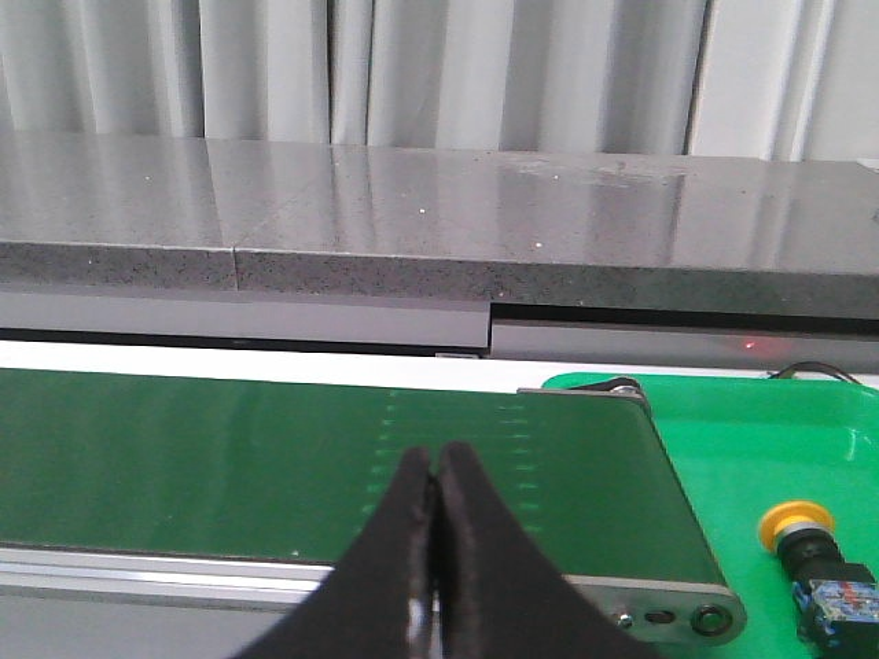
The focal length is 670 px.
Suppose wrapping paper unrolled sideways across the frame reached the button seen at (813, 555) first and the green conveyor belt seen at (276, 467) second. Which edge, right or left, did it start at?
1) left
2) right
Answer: 2
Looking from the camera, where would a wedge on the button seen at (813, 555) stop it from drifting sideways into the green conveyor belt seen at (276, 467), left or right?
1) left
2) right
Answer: 1
